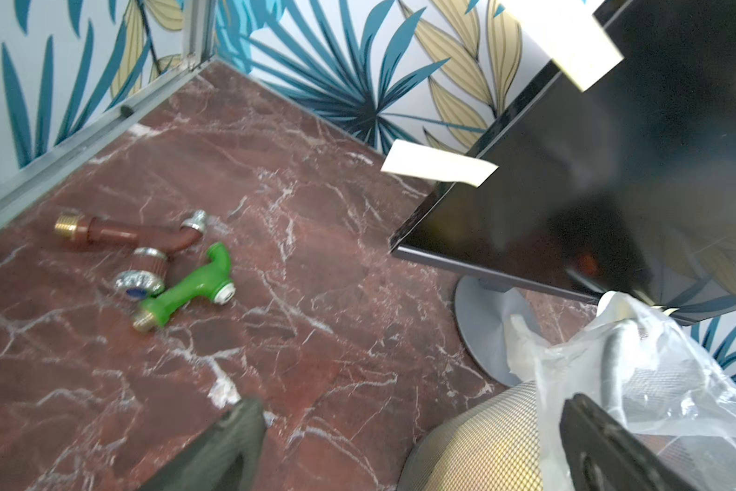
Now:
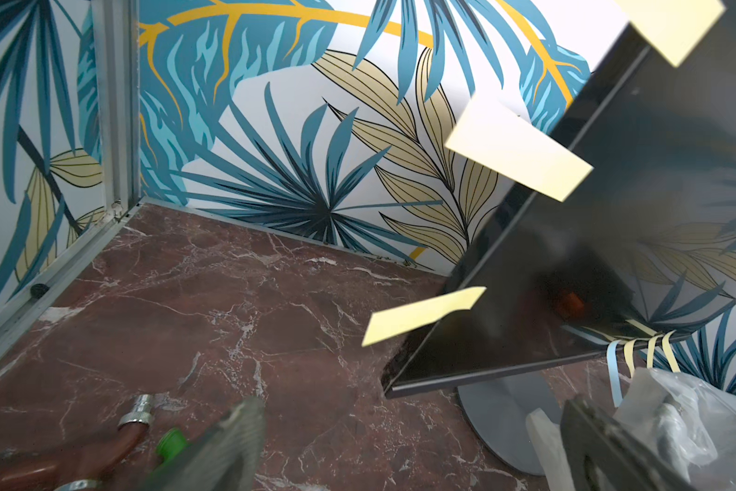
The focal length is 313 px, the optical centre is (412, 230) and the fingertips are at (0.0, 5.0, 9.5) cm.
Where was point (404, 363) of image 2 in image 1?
[412, 226]
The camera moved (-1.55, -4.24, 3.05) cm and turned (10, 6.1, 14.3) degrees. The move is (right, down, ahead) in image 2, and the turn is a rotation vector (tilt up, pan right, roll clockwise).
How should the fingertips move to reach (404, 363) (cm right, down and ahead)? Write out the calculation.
In image 1: (412, 226)
Lens distortion: small, but non-square pixels can throw off triangulation
Depth ≈ 21.3 cm
Right of the camera ≈ -0.5 cm
Down from the camera ≈ 8.4 cm
Offset = (right, down, depth) - fingertips = (-0.5, 8.4, 21.3) - (0.0, 5.0, 9.5) = (-0.5, 3.4, 11.8) cm
Between the fingers? no
